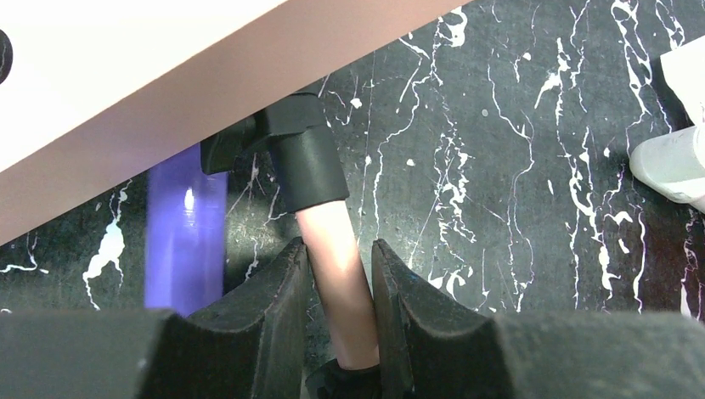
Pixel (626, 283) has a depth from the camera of 251 mm.
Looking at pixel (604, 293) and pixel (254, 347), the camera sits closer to pixel (254, 347).
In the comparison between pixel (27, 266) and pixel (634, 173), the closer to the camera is pixel (27, 266).
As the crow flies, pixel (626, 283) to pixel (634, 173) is 78 mm.
